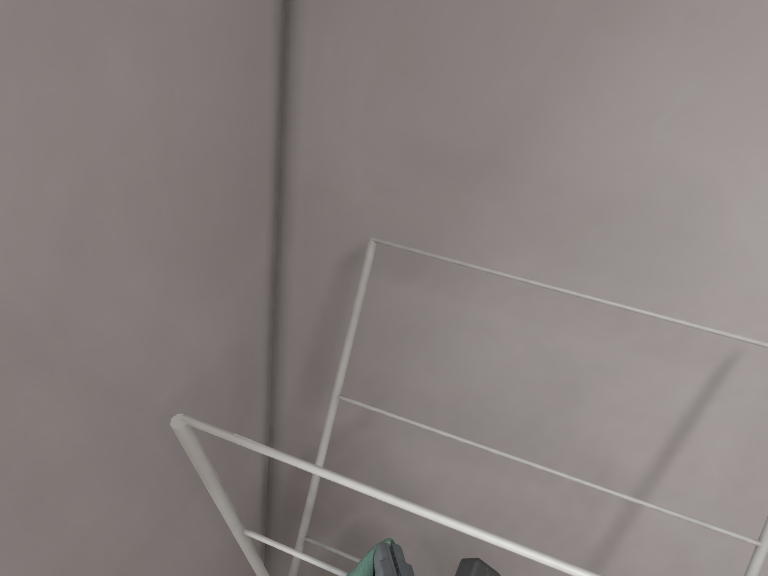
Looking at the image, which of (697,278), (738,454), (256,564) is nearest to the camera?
(256,564)

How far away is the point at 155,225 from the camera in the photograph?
70.3cm

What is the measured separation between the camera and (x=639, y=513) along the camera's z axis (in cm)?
102.2

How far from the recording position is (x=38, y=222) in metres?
0.537

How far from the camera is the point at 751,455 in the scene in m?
0.898

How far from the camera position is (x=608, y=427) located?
968mm

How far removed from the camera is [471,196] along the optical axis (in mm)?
876

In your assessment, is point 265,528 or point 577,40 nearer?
point 577,40

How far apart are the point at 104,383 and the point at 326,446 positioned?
0.332 m

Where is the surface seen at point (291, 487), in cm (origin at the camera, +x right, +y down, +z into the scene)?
(-23.4, 50.4, 134.4)

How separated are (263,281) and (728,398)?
83.9 centimetres

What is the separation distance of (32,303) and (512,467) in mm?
889

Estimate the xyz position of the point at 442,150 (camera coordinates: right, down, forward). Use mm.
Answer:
(95, -222, 861)

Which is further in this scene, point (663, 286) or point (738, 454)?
point (738, 454)

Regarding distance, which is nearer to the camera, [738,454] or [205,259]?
[205,259]

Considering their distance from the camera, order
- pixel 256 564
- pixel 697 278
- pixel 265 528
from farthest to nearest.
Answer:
1. pixel 265 528
2. pixel 697 278
3. pixel 256 564

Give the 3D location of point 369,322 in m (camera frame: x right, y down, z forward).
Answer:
(-0.029, 0.068, 1.051)

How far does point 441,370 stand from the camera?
1.040 metres

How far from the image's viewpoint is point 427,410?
1.093 metres

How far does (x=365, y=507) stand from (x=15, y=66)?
44.16 inches

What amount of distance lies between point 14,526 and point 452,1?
2.887ft

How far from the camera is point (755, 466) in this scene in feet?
2.964

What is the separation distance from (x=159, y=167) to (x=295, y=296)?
45.4 centimetres
